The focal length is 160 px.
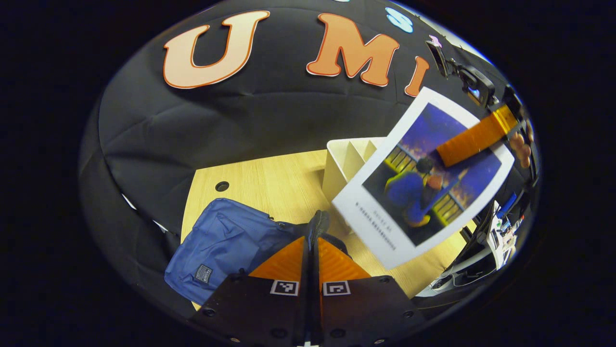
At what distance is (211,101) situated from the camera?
13.12 inches

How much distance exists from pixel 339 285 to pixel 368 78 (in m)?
0.64

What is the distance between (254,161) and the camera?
0.60 m

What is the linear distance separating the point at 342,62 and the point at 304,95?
18.8 centimetres

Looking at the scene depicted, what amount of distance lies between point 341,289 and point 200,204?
1.748ft

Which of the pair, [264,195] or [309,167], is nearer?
[264,195]

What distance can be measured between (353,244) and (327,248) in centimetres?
32.6

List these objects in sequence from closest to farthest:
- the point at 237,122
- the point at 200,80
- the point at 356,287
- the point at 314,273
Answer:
the point at 356,287, the point at 314,273, the point at 200,80, the point at 237,122

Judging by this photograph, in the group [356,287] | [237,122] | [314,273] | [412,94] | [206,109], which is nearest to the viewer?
[356,287]

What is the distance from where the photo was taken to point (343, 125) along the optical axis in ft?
1.94

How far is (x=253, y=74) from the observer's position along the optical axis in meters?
0.31

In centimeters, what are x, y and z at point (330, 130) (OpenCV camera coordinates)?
(9.7, -20.8, 59.9)

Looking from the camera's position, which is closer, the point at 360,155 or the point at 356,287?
the point at 356,287

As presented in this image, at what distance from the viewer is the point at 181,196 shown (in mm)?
511

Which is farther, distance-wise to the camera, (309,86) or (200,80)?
(309,86)

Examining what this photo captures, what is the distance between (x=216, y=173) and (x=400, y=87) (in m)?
0.93

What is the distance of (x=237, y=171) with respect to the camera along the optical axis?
0.56m

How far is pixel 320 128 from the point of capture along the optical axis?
0.57 metres

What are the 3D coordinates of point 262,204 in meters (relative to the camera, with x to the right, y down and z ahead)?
(-0.143, 0.105, 0.461)

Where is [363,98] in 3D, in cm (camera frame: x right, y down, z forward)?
(22.2, -34.8, 50.6)

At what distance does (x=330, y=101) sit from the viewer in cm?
48.2

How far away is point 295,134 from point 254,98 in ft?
0.74

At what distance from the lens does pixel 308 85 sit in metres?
0.40
